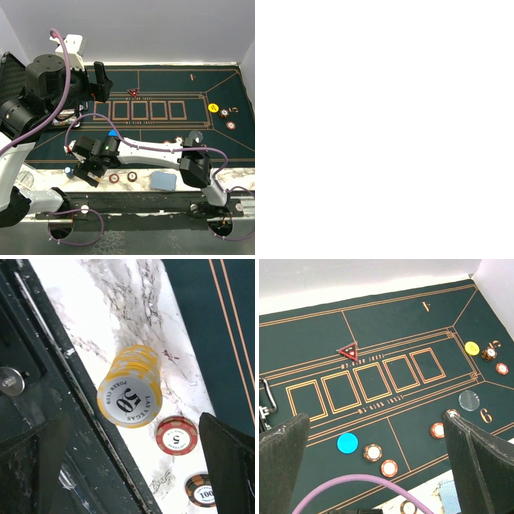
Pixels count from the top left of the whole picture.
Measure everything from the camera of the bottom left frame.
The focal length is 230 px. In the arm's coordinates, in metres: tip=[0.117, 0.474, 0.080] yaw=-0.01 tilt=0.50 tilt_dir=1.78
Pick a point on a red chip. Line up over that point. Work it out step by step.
Red chip: pixel (176, 435)
Spot straight below the gripper: (135, 416)
Gap right in the picture ~ 0.030 m
Gap up in the picture ~ -0.053 m
Picture right, in the arm's axes = (cos(yaw), sin(yaw)) = (cos(-0.01), sin(-0.01)) = (1.000, -0.010)
Picture up, in the arm's axes = (-sin(yaw), cos(yaw)) = (0.010, 1.000)
Move = gap right * picture right + gap up * picture up = 0.030 * (1.000, -0.010) + (-0.053) * (0.010, 1.000) = (0.029, -0.053) m
New position = tip + move = (0.117, 0.474) + (0.029, -0.053) = (0.146, 0.421) m
Distance to move = sqrt(0.029**2 + (-0.053)**2) = 0.060 m
Lined up to begin with (within 0.02 m)? 0.060 >= 0.02, so no
